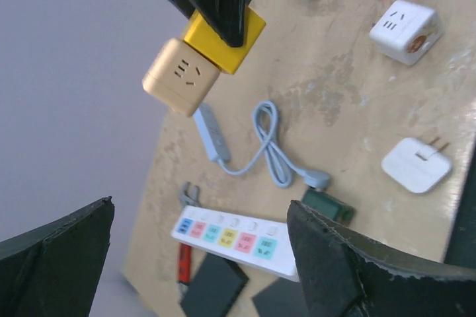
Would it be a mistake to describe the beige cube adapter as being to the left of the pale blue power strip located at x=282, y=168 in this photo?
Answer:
no
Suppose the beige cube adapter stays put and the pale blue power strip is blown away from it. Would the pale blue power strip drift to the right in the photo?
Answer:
yes
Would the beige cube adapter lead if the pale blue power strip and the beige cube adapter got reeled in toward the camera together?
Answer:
yes
